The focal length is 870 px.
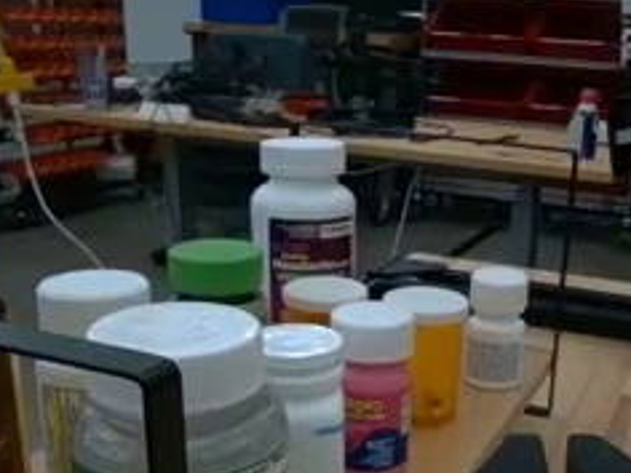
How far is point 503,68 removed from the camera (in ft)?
12.525

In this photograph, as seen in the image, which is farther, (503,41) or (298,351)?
(503,41)

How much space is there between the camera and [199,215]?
312.1 cm

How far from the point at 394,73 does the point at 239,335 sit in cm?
275.4

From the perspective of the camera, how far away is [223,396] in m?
0.249

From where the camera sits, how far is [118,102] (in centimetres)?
297.1

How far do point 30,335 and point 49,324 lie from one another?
0.162m

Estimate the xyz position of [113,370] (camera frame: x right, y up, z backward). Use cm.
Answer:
(-4.0, -2.8, -18.6)

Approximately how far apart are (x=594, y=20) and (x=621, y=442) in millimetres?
3582

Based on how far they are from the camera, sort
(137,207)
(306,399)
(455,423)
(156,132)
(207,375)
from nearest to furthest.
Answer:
(207,375) < (306,399) < (455,423) < (156,132) < (137,207)

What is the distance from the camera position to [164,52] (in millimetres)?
4899

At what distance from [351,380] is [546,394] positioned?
0.846ft

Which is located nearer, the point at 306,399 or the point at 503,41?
the point at 306,399

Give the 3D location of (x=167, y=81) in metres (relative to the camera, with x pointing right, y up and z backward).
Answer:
(-0.462, 0.496, -3.034)

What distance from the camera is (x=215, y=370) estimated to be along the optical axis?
24.7 centimetres

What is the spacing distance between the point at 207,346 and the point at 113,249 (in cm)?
371.7

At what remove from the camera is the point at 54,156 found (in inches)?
181.46

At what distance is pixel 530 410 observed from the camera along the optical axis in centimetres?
57.7

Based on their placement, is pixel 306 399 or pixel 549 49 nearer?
pixel 306 399

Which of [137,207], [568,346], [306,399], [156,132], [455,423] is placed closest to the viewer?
[306,399]

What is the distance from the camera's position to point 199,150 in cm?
298.0

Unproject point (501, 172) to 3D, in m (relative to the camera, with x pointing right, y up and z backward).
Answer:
(0.475, 0.165, -2.197)

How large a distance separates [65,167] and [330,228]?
4.277m
